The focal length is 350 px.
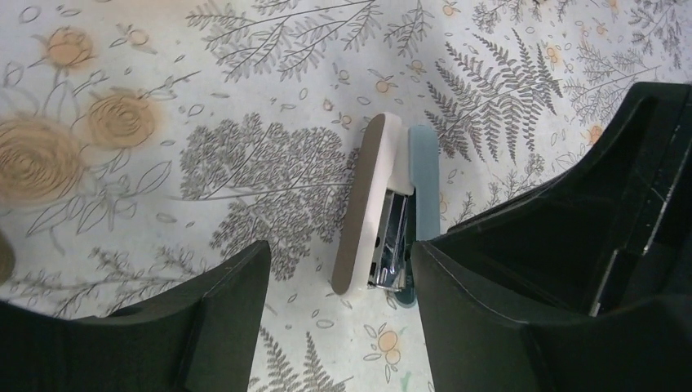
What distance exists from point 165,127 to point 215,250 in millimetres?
66

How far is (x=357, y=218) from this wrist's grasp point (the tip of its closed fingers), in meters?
0.044

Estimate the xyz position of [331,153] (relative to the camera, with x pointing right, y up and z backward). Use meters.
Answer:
(-0.009, 0.027, -0.207)

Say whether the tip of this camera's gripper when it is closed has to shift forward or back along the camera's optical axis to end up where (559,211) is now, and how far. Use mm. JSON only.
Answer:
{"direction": "back", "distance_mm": 22}

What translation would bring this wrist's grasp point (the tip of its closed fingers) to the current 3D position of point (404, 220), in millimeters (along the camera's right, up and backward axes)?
(33, 8, -41)

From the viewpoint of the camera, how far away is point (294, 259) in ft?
0.626

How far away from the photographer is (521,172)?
264mm

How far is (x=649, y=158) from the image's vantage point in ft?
0.323

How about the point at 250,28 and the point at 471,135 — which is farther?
the point at 471,135

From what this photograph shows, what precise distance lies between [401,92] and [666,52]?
1.103 ft

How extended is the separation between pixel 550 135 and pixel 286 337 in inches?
9.88

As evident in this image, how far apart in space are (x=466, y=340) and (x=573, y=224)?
72mm

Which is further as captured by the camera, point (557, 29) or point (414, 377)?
point (557, 29)

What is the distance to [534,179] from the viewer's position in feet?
0.879

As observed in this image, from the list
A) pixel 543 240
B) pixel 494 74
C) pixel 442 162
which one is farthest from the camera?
pixel 494 74

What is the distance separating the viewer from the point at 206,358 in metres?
0.079

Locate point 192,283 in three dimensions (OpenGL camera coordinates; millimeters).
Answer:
(-42, -23, -94)

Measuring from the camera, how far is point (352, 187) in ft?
0.671

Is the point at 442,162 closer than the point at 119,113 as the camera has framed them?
No

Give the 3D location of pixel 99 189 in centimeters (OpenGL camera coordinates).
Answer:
(-11.4, 0.5, -16.0)

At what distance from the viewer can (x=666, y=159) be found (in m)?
0.096

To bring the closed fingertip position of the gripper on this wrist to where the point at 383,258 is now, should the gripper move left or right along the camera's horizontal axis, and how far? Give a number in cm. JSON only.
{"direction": "right", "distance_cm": 2.1}

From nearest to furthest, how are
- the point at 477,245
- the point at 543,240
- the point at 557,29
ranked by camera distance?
the point at 543,240, the point at 477,245, the point at 557,29

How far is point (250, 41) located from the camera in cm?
19.5

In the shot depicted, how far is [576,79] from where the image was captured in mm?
302

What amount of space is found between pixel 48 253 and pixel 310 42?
0.558 feet

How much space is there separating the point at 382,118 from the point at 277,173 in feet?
0.217
